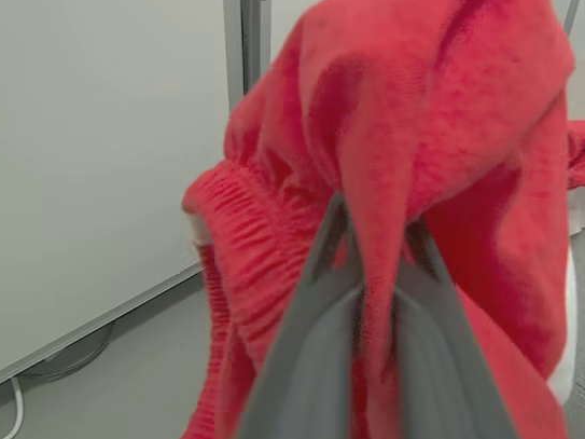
(1) What distance separates the spot at pixel column 330, row 351 from the camera (meters)?
Solution: 0.068m.
(2) What distance separates the spot at pixel column 246, row 58 from the camera (meters)?
Solution: 0.744m.
(3) What distance separates the spot at pixel column 56, row 285 from the camera (meters)?
Solution: 0.717m.
